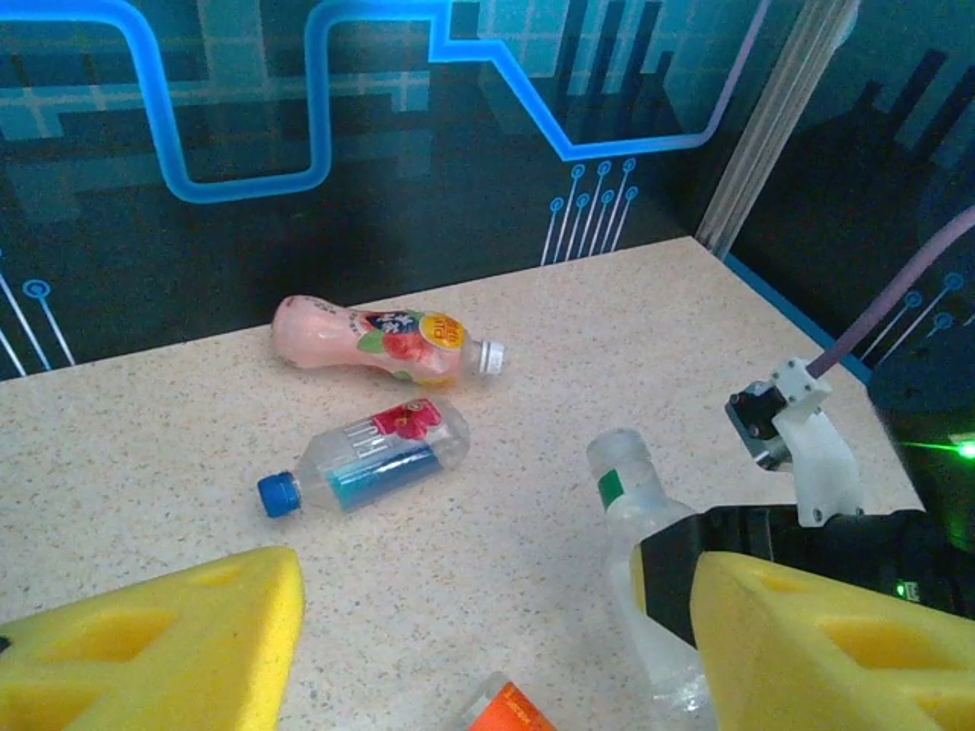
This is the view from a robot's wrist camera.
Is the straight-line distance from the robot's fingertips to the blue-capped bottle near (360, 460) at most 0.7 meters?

Yes

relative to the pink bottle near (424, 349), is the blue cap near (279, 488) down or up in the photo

Down

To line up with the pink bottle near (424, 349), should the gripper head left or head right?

Left

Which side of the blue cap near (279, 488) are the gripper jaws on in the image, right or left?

Right

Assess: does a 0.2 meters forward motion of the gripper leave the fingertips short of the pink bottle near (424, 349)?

Yes

